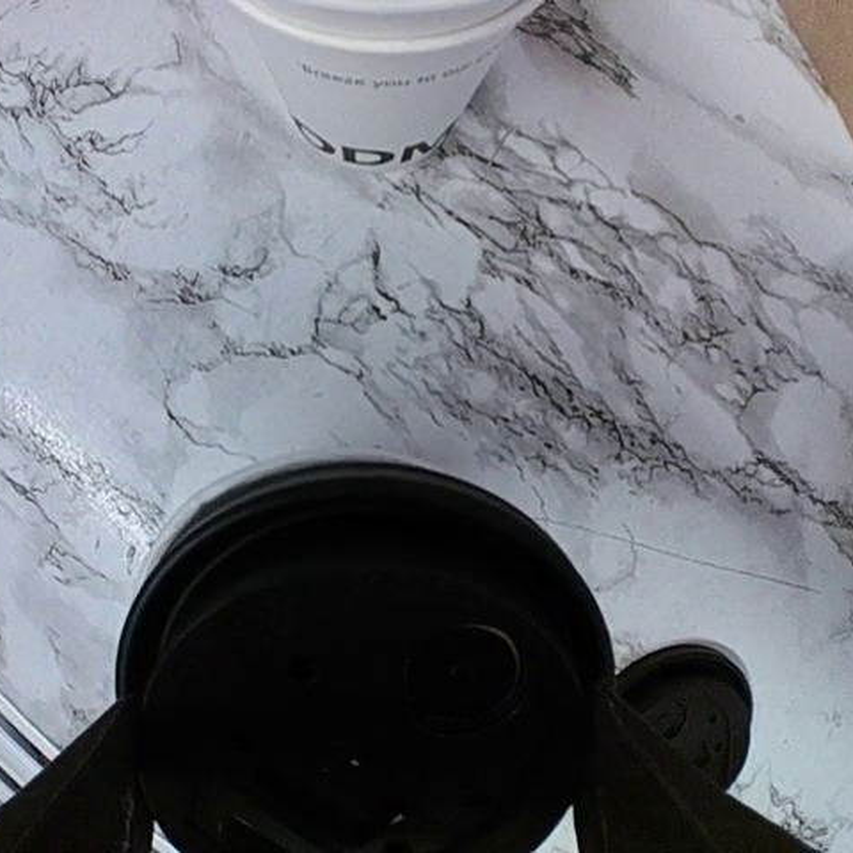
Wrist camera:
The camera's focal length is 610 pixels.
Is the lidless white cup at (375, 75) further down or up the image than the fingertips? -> up
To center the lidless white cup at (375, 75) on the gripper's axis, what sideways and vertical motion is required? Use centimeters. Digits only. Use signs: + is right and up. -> 0.3, 10.4
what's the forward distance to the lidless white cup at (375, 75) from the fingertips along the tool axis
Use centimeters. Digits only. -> 8.8
